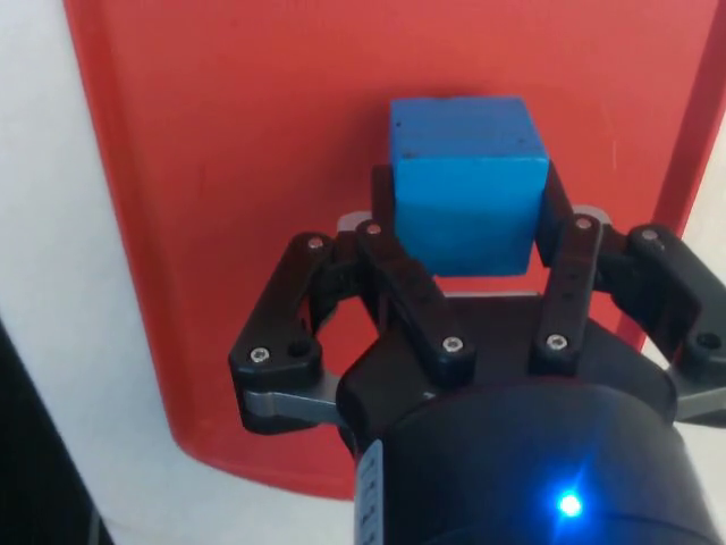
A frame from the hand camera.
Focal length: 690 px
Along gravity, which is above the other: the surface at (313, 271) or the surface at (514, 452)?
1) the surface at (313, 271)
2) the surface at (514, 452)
2)
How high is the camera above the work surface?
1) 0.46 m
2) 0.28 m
2)
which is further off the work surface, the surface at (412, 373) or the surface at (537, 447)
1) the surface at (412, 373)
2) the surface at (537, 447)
2)
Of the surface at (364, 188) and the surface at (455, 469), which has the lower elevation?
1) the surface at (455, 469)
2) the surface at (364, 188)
2)
